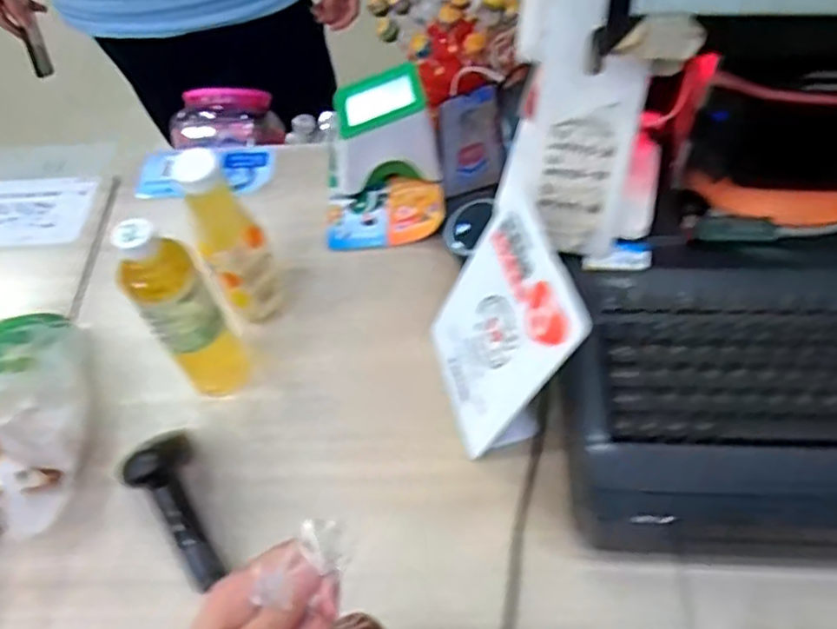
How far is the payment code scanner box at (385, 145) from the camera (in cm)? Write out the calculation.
Edges: (392, 67), (392, 247)
Actual span: about 20.6 cm
Span in pixels = 247 - 67 = 180 px
Focal length: about 680 px
Depth = focal length * actual span / span in pixels = 680 * 20.6 / 180 = 77.8 cm
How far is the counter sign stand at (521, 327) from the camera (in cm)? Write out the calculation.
Edges: (519, 198), (471, 458)
Actual span: about 22.7 cm
Span in pixels = sqrt((519 - 471)^2 + (458 - 198)^2) = 264 px
Depth = focal length * actual span / span in pixels = 680 * 22.7 / 264 = 58.5 cm
